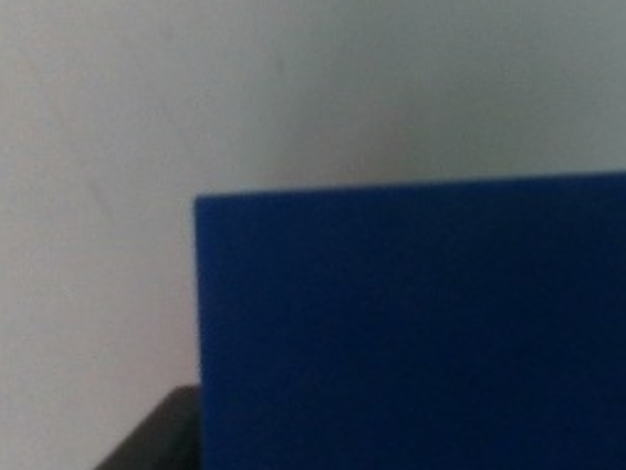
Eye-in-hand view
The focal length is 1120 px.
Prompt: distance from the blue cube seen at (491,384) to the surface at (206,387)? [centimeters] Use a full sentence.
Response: The blue cube seen at (491,384) and the surface at (206,387) are 2.5 centimeters apart.

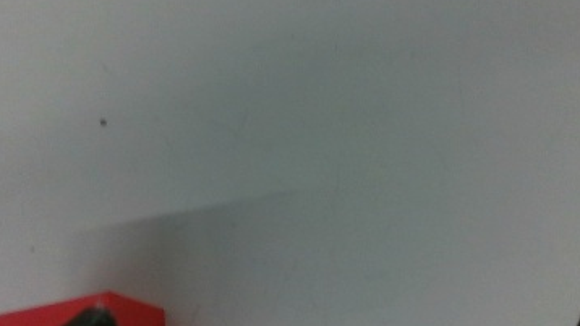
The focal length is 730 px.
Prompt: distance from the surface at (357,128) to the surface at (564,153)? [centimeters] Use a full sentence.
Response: The surface at (357,128) and the surface at (564,153) are 8.6 centimeters apart.

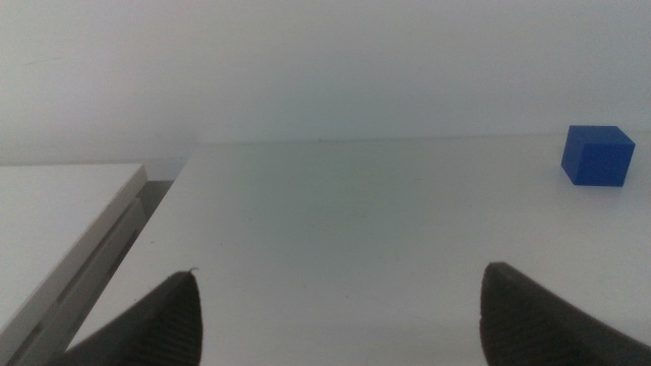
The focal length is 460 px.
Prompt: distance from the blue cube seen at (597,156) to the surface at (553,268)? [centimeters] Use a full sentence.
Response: The blue cube seen at (597,156) and the surface at (553,268) are 16.5 centimeters apart.

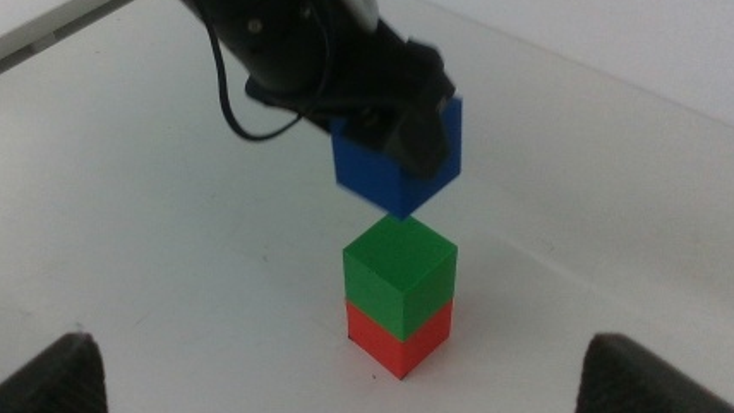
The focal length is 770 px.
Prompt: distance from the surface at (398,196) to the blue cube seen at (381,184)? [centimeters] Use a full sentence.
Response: The surface at (398,196) and the blue cube seen at (381,184) are 1.2 centimeters apart.

